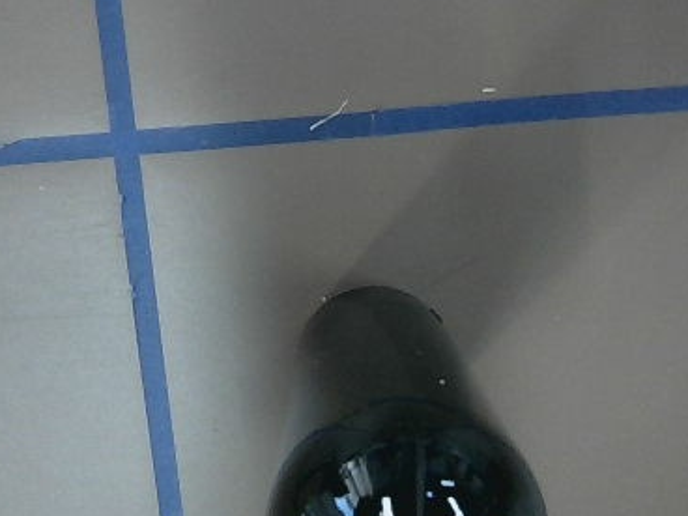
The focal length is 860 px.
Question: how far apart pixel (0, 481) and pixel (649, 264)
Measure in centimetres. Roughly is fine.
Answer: 29cm.

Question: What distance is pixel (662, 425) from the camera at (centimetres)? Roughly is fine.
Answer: 37cm.

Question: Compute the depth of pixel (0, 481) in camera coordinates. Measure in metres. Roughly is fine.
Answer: 0.37m.

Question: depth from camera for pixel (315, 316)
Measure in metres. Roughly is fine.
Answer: 0.35m.

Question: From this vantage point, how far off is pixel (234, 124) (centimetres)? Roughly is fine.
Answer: 34cm.

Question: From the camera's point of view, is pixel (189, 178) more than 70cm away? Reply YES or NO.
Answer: NO.

